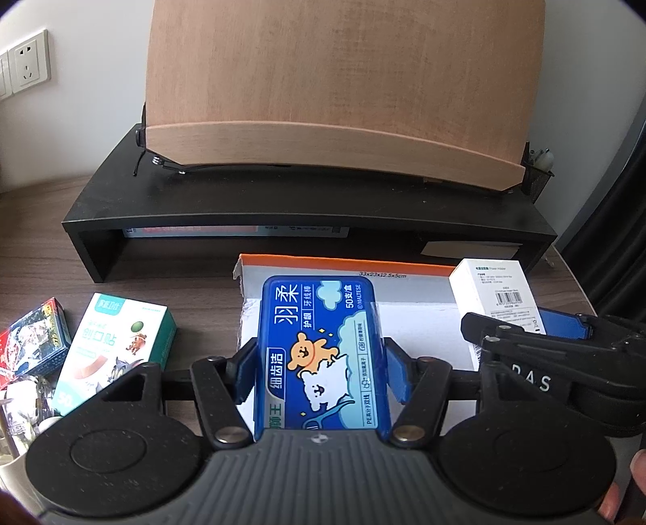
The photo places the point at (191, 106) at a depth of 8 in.
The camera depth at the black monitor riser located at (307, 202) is 9 in.
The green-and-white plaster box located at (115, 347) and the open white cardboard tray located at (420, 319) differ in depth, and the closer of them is the green-and-white plaster box.
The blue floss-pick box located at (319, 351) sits 5 in from the camera.
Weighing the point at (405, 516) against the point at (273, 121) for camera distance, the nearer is the point at (405, 516).
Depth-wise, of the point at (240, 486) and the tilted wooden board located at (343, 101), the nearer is the point at (240, 486).
